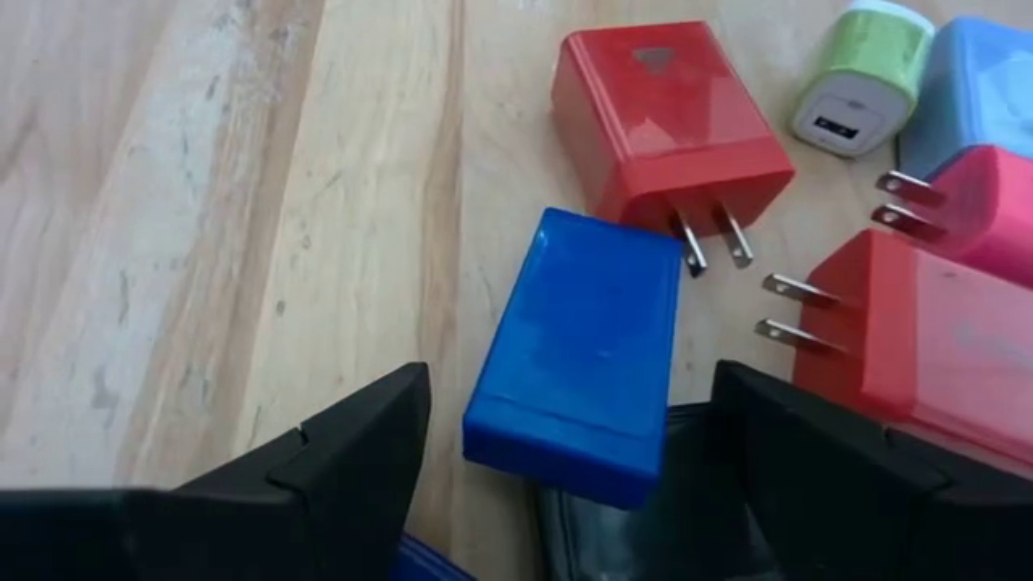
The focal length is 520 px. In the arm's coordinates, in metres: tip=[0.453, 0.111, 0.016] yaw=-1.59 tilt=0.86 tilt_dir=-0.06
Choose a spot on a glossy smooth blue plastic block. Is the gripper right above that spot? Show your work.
Glossy smooth blue plastic block: pixel (577, 355)
Where the gripper would land: (569, 379)
Error right in the image ≈ -0.001 m
Error up in the image ≈ 0.000 m
Image right, in the arm's axes = (cos(yaw), sin(yaw)) = (cos(-1.59), sin(-1.59)) = (-0.019, -1.000)
Image up, in the arm's axes = (-sin(yaw), cos(yaw)) = (1.000, -0.019)
Move = error right × image right + error up × image up = -0.001 × (-0.019, -1.000) + 0.000 × (1.000, -0.019) = (0.000, 0.001) m
Goal = tip + move = (0.453, 0.111) + (0.000, 0.001) = (0.453, 0.112) m
Length of the move = √(0.000² + 0.001²) = 0.001 m
Lined up (within 0.02 m)? 0.001 < 0.02, so yes
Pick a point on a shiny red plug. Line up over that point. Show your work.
Shiny red plug: pixel (665, 120)
Where the gripper would land: (569, 379)
Error right in the image ≈ 0.024 m
Error up in the image ≈ 0.061 m
Image right, in the arm's axes = (cos(yaw), sin(yaw)) = (cos(-1.59), sin(-1.59)) = (-0.019, -1.000)
Image up, in the arm's axes = (-sin(yaw), cos(yaw)) = (1.000, -0.019)
Move = error right × image right + error up × image up = 0.024 × (-0.019, -1.000) + 0.061 × (1.000, -0.019) = (0.061, -0.025) m
Goal = tip + move = (0.453, 0.111) + (0.061, -0.025) = (0.514, 0.086) m
Length of the move = √(0.061² + (-0.025)²) = 0.066 m
Lined up already (within 0.02 m)? 0.066 ≥ 0.02, so no
